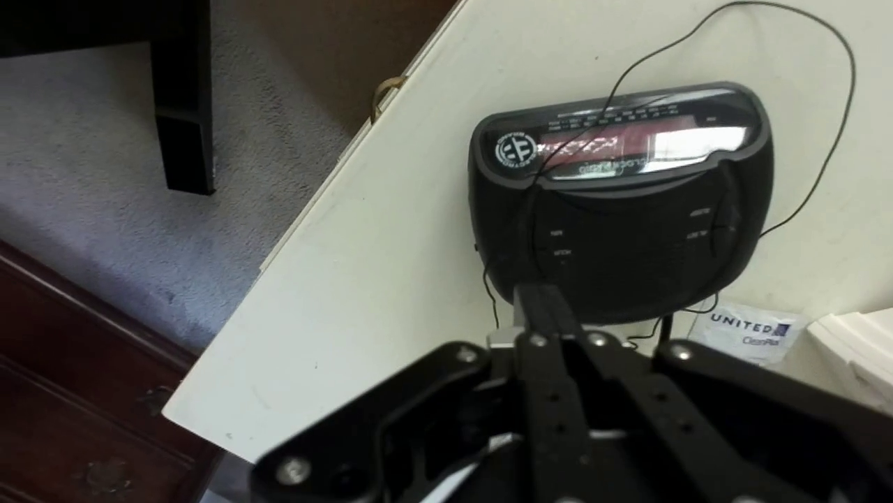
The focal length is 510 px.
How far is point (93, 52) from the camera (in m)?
0.86
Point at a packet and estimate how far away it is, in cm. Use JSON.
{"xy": [746, 332], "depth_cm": 31.2}
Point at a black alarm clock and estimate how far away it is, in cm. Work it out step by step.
Position in the image: (621, 209)
Edges: (473, 227), (772, 190)
Size in the image = √((772 - 473)² + (227 - 190)²) = 301 px
True size ≈ 13.7 cm
Distance = focal length · true size / size in the image = 510 · 13.7 / 301 = 23.2 cm
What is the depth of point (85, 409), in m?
0.87
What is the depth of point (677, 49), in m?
0.24
